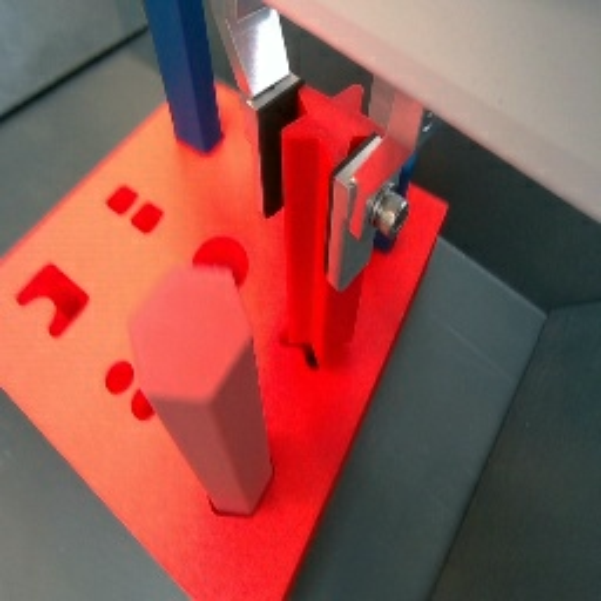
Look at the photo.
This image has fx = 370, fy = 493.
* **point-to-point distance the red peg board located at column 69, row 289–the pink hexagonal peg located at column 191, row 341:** 17.8cm.
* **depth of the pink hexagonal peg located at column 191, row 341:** 9.4cm.
